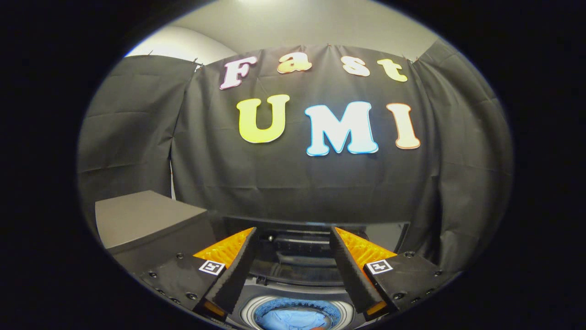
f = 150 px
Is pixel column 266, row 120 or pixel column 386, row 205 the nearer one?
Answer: pixel column 386, row 205
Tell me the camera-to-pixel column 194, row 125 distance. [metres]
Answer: 0.769
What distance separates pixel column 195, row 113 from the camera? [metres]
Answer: 0.769
